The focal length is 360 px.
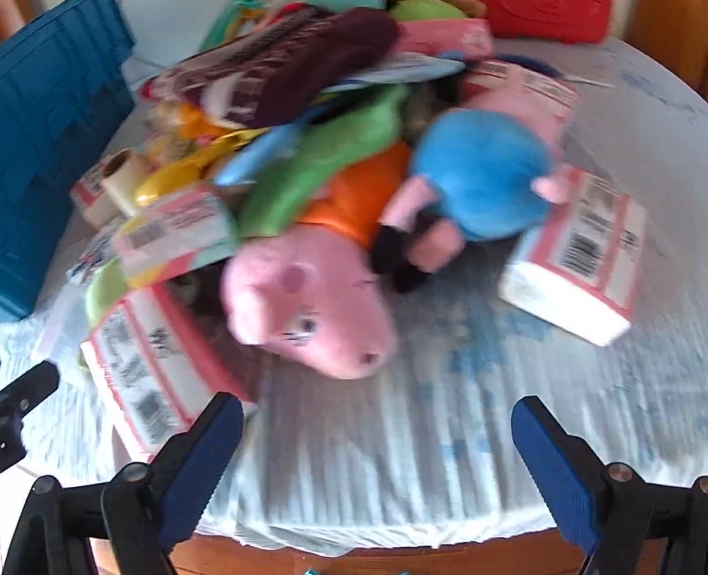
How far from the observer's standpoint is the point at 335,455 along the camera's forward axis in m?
0.215

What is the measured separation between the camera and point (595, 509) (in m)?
0.053

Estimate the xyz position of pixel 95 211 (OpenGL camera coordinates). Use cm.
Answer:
(-31.1, 9.2, -34.5)

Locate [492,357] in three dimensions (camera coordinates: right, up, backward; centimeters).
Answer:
(9.4, -4.8, -23.1)

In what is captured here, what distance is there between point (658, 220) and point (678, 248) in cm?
3.6

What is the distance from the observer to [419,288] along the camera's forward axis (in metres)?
0.268

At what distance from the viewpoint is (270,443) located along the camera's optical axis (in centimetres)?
22.5

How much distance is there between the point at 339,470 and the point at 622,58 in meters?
0.806

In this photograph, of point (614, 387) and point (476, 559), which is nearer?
point (614, 387)

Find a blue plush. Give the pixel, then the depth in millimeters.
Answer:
(484, 182), 194 millimeters

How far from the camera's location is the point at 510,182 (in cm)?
19.1

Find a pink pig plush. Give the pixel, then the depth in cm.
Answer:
(310, 300), 20.8 cm

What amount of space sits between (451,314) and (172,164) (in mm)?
263

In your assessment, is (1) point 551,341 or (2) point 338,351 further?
(1) point 551,341

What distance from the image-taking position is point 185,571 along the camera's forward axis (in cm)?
77.0

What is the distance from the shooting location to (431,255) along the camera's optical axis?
0.782 feet

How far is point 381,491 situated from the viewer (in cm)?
19.9

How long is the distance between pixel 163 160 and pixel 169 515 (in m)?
0.382

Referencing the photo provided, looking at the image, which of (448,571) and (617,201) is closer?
(617,201)
